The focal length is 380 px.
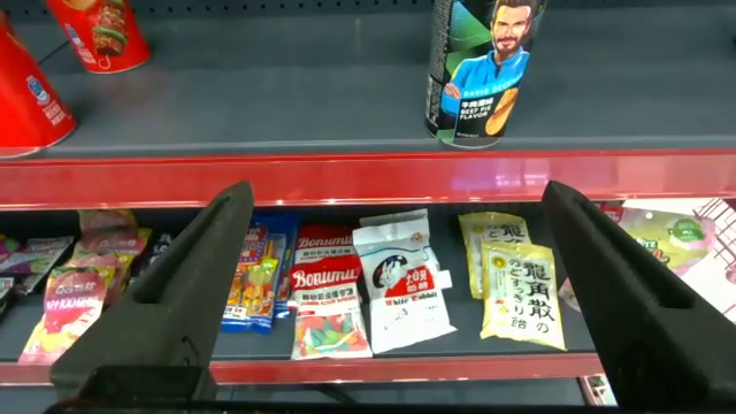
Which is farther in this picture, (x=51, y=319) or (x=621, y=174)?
(x=51, y=319)

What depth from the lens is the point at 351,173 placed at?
282 millimetres

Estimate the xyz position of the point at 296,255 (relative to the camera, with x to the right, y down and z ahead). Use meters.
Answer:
(-0.132, 0.091, 0.717)

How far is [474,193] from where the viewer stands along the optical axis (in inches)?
11.34

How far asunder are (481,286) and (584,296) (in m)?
0.58

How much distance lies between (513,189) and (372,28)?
11.06 inches

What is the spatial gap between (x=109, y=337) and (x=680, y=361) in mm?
102

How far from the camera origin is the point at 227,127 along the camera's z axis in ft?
1.01

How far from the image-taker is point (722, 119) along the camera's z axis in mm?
296

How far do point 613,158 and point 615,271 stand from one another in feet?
0.79

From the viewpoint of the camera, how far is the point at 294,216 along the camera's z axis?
2.474 ft

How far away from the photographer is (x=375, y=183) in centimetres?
28.5

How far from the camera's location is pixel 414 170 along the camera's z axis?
0.28 m

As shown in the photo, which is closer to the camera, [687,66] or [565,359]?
[687,66]

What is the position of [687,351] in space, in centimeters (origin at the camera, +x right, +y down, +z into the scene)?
(5.7, 2.5, 6.6)

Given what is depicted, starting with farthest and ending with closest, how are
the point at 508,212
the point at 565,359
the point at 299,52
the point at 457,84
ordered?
the point at 508,212 → the point at 565,359 → the point at 299,52 → the point at 457,84

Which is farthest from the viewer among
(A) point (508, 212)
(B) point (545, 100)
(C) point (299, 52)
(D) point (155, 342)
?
(A) point (508, 212)

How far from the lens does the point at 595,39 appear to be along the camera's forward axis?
16.41 inches

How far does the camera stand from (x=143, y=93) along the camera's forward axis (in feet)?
1.17

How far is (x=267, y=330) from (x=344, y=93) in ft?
1.39

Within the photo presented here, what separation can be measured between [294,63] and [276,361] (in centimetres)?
44.4

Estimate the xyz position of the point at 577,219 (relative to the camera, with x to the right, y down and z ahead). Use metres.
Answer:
(0.058, 0.003, 0.101)

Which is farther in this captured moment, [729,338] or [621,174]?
[621,174]
